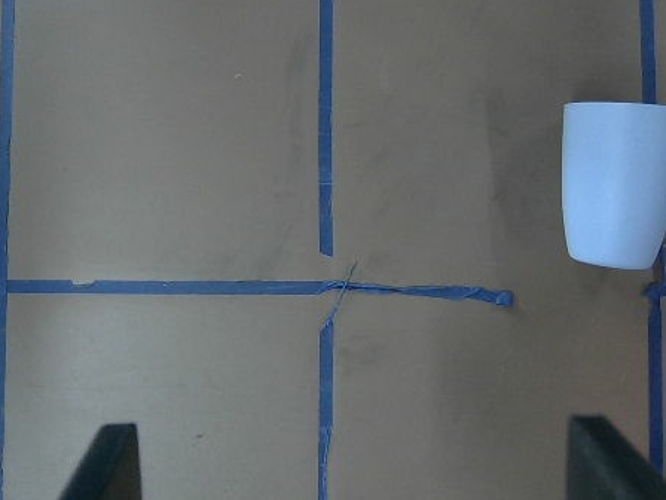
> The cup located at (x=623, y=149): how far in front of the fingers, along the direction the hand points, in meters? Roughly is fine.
0.29
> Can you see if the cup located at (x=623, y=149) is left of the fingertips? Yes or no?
no
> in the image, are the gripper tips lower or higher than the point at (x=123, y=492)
higher
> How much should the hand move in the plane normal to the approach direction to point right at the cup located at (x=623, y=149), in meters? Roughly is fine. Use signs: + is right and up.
(0.19, 0.05)
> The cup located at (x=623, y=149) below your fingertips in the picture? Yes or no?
no
